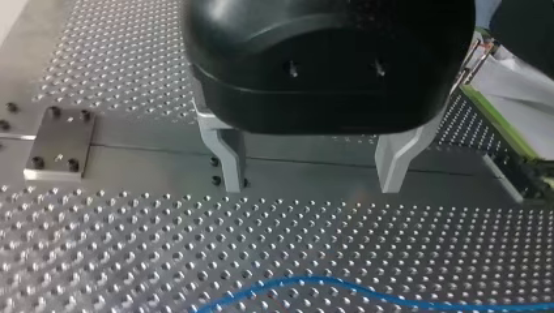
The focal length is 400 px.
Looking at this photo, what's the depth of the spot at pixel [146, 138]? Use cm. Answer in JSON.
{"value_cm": 45.0}

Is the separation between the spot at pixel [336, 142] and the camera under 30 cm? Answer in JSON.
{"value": false}

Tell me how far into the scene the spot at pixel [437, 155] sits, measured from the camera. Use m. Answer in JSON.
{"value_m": 0.603}

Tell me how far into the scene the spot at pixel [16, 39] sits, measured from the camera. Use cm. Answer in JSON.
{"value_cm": 51.3}

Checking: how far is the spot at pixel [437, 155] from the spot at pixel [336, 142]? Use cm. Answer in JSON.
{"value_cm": 16.7}

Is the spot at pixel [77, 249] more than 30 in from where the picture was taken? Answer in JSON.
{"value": false}

